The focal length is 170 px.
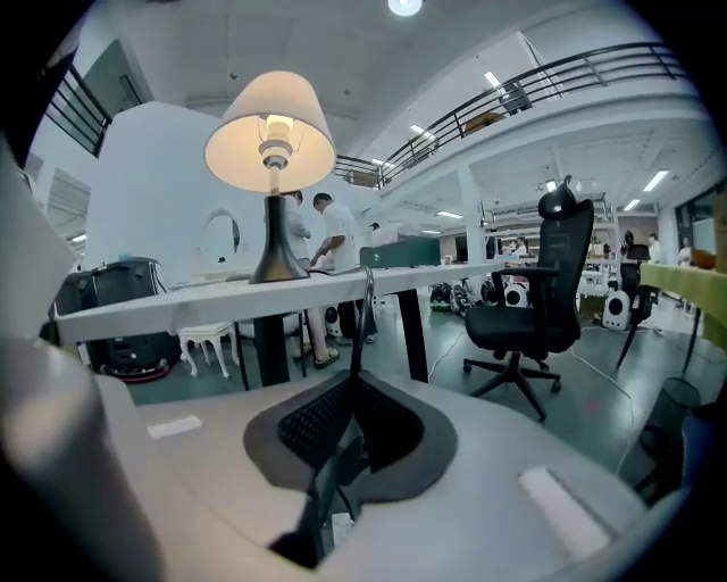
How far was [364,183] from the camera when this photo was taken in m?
4.591

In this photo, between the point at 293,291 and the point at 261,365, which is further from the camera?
the point at 261,365

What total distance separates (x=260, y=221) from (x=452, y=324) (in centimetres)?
262.4

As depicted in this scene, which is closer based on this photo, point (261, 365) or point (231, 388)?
point (261, 365)

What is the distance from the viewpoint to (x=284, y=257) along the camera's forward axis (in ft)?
0.790

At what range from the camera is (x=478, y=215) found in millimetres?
2297

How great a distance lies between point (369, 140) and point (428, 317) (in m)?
5.577

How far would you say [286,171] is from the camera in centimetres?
28.3

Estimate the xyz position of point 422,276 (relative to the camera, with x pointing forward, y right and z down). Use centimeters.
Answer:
(17.4, 6.5, -1.0)

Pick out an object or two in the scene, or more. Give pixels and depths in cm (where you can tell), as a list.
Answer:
- black office chair (529,314)
- white table (226,299): 8.6 cm
- lamp (269,132)

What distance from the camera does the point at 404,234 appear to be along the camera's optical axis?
47.2 cm

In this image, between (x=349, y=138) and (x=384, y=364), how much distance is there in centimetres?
712.3

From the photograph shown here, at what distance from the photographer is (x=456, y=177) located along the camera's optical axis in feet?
9.073

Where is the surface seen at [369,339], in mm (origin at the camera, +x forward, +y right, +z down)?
(1663, 103, 528)

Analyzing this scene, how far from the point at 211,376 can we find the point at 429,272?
5.923 ft

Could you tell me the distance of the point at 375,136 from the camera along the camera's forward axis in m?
4.250

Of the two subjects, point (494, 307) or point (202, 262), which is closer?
point (494, 307)

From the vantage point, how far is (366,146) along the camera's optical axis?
472.3cm
